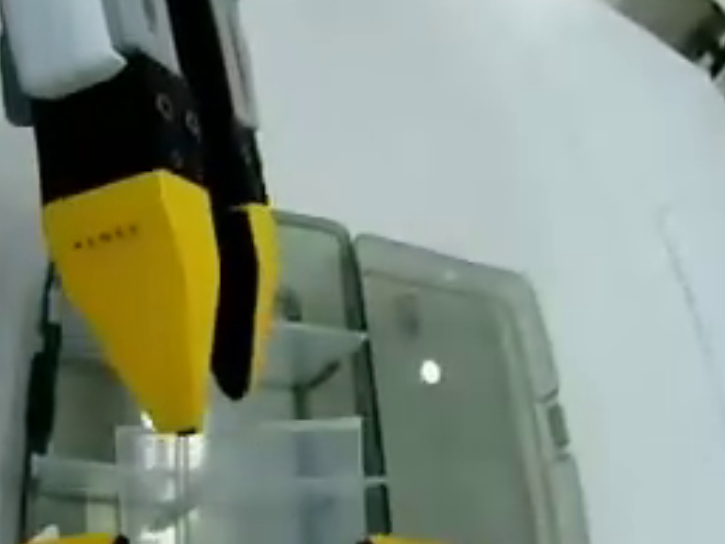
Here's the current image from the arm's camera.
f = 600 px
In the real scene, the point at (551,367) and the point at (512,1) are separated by 51.8 cm, point to point.
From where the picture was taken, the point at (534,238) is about 39.2 cm away.
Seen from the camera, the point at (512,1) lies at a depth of 64.5 cm.
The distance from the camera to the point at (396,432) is 23.0 cm.
